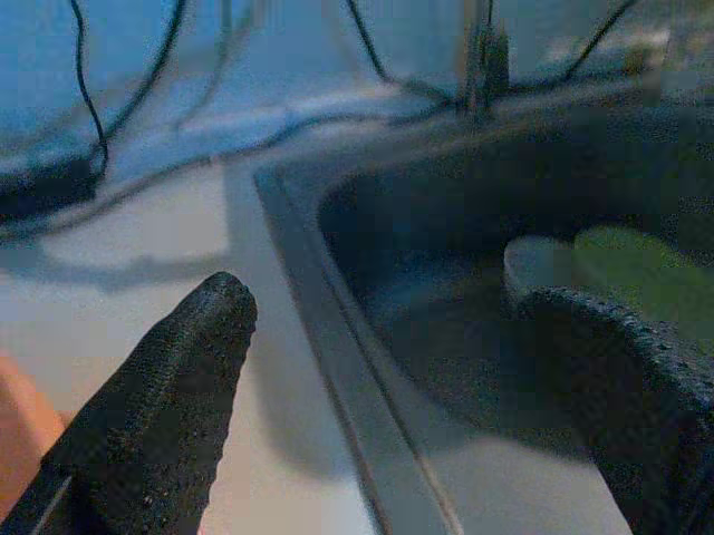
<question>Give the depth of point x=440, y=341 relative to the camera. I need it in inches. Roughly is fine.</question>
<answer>18</answer>
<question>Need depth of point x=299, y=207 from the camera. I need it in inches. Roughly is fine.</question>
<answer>15</answer>
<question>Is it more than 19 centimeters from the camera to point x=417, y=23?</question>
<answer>yes</answer>
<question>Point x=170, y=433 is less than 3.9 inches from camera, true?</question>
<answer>yes</answer>
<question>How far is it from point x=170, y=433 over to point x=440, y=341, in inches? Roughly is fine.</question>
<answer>16</answer>
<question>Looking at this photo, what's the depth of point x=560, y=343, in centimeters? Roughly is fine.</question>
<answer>9</answer>
